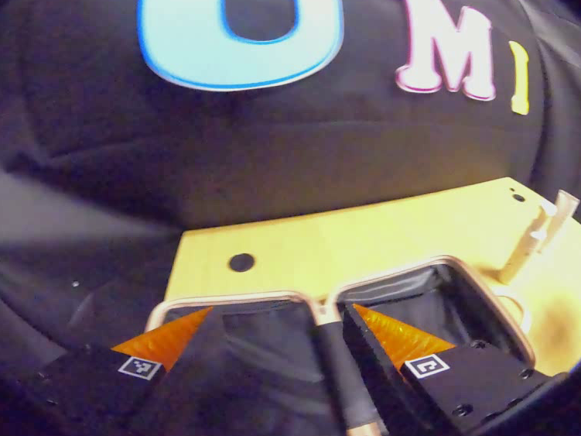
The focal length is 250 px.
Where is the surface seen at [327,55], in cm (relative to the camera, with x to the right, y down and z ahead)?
(5.2, -25.0, 27.2)

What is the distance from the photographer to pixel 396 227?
506mm

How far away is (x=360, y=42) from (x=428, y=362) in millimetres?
417

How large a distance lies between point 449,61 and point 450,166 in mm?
294

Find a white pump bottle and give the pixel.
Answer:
(529, 244)

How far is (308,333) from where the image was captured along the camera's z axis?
26.9cm

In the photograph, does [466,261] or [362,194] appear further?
[362,194]

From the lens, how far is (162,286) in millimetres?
571

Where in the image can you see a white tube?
(563, 210)

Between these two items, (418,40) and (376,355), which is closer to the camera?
(376,355)

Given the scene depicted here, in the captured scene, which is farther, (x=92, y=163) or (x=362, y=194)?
(x=362, y=194)

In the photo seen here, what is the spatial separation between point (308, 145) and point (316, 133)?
28mm

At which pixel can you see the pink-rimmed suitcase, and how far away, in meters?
(231, 303), 0.309 meters

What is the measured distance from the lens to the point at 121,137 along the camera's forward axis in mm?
300

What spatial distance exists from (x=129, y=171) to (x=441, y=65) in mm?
601

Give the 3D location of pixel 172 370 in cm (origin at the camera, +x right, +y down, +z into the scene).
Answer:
(-4.4, 6.7, 7.0)

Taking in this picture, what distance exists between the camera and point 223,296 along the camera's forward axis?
31.3cm

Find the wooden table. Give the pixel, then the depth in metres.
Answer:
(374,240), 0.482 metres

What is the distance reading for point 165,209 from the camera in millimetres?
442

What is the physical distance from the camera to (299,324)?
0.922 feet

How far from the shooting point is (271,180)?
1.449 ft
